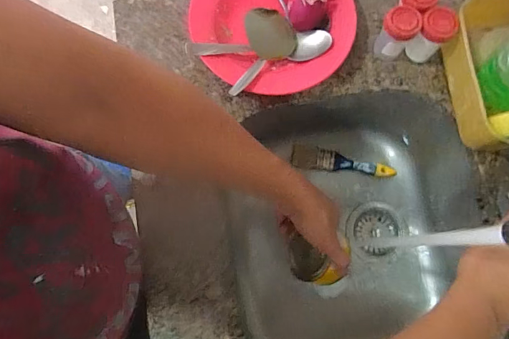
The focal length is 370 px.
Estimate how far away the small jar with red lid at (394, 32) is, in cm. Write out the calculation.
Opposite edges: (408, 6), (387, 59)
Actual size across the line of sight ~ 7.5 cm
Size in pixels = sqrt((408 - 387)**2 + (59 - 6)**2) = 57 px
Distance = focal length * actual size / size in pixels = 370 * 7.5 / 57 = 48.7 cm
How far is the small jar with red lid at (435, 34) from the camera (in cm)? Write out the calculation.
Opposite edges: (405, 55), (454, 11)
Actual size across the line of sight ~ 8.7 cm
Size in pixels = sqrt((454 - 405)**2 + (55 - 11)**2) = 66 px
Distance = focal length * actual size / size in pixels = 370 * 8.7 / 66 = 48.8 cm
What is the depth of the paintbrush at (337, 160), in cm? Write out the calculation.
Opposite edges: (290, 155), (396, 172)
Actual size across the line of sight ~ 20.1 cm
Size in pixels = sqrt((396 - 290)**2 + (172 - 155)**2) = 107 px
Distance = focal length * actual size / size in pixels = 370 * 20.1 / 107 = 69.5 cm
